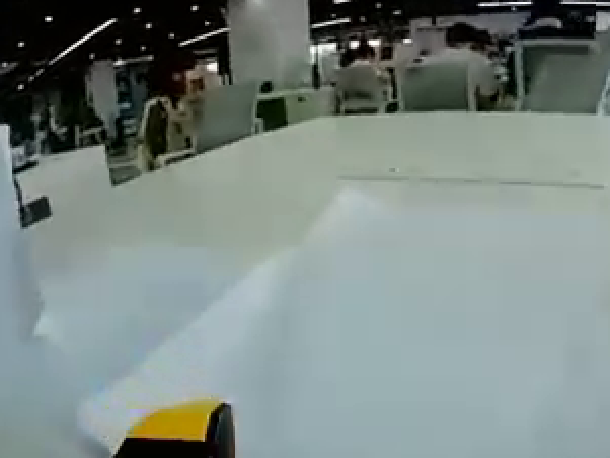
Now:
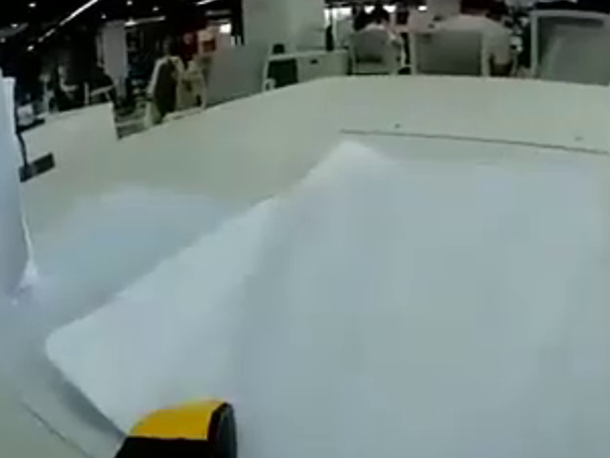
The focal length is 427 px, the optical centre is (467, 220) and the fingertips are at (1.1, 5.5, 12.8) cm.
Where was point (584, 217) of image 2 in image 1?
[579, 255]
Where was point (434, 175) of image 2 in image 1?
[431, 221]
